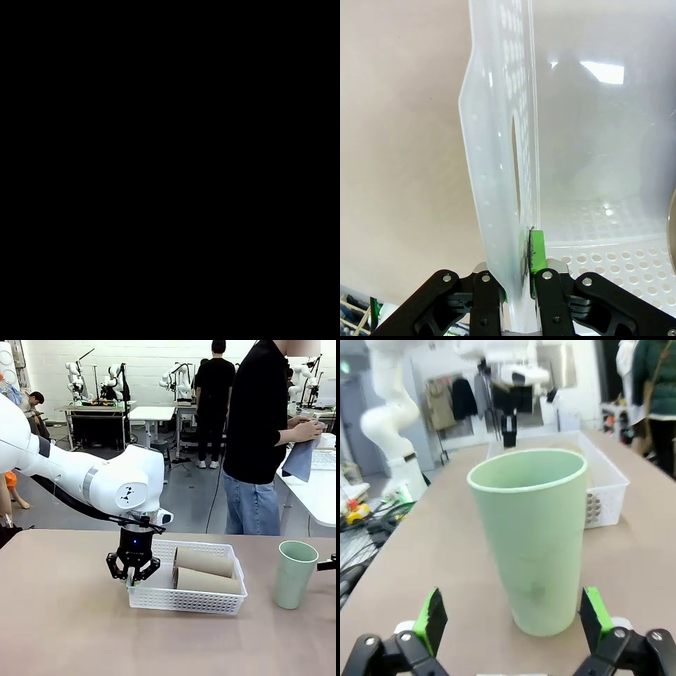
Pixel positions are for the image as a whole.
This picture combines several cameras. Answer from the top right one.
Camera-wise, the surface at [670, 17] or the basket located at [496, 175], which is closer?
the basket located at [496, 175]

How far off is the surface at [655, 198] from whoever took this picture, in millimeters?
roughly 180 millimeters

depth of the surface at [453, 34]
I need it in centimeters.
roughly 14.7 centimeters

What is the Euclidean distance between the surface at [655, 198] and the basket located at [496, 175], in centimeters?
roughly 15.9 centimeters

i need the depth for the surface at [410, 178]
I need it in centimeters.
roughly 20.8 centimeters

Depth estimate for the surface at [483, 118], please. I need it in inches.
roughly 2.9 inches

